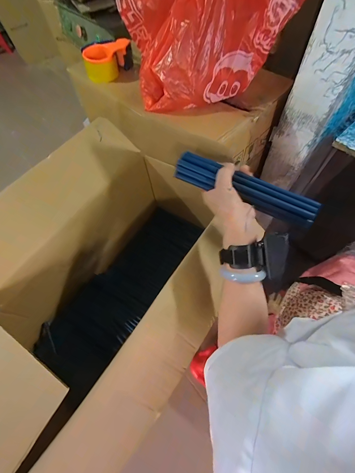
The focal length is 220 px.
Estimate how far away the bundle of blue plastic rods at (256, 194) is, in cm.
36.9
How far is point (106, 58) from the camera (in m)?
0.585
